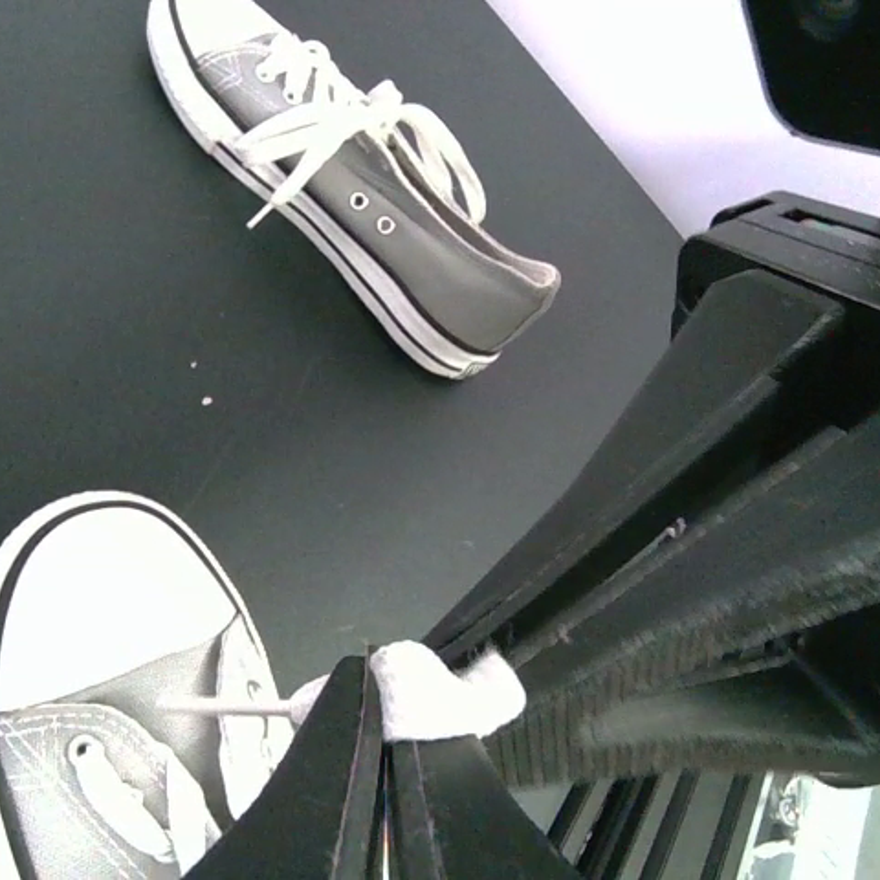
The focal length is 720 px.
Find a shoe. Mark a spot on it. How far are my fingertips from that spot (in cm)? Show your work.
Where the fingertips would meet: pixel (385, 694), depth: about 9.6 cm
Shoe: pixel (362, 169), depth: about 34.2 cm
Forward = object depth - fingertip depth = 34.2 - 9.6 = 24.6 cm
Right of the fingertips: about -1.0 cm
Down from the fingertips: about -16.4 cm
Total distance = sqrt(forward^2 + right^2 + down^2) = sqrt(24.6^2 + (-1.0)^2 + (-16.4)^2) = 29.6 cm
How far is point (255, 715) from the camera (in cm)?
19.3
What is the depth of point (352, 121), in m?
0.325
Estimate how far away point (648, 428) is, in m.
0.100
